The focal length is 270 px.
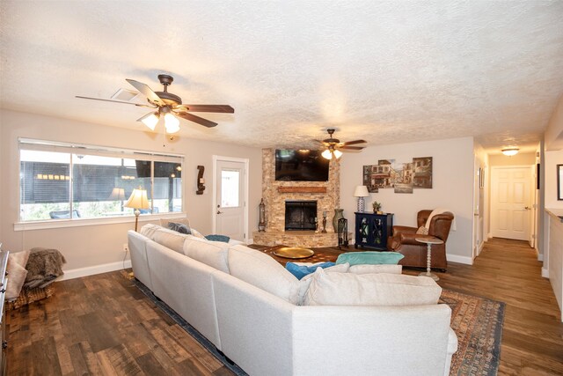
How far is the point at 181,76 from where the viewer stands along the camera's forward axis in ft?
7.81

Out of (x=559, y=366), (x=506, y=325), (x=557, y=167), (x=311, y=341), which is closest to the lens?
(x=311, y=341)

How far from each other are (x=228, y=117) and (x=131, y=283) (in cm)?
274

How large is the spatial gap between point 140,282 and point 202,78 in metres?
3.01

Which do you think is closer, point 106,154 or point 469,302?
point 469,302

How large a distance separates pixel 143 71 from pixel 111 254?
3377 mm

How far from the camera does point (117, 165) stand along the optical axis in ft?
14.7

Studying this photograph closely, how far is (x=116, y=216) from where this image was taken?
176 inches

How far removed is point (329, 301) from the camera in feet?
5.09

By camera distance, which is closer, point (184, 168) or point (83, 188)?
point (83, 188)

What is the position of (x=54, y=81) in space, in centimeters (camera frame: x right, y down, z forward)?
(-217, -102, 254)

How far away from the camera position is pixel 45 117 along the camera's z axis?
3725 mm

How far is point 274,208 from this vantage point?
6617 millimetres

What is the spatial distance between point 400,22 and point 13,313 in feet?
14.8

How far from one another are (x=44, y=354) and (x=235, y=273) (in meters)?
1.77

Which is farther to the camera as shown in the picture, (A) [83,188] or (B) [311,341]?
(A) [83,188]

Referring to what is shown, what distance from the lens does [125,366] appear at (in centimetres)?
205

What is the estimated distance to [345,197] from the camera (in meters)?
6.73

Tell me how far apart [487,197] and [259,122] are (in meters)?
6.95

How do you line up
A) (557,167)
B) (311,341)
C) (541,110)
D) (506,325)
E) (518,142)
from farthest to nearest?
(518,142), (557,167), (541,110), (506,325), (311,341)

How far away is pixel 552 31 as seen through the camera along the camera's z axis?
1647 millimetres

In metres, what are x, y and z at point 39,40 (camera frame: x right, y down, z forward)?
(-1.67, -1.02, 1.83)

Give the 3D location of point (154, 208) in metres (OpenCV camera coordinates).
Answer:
(-2.38, 0.38, 4.96)
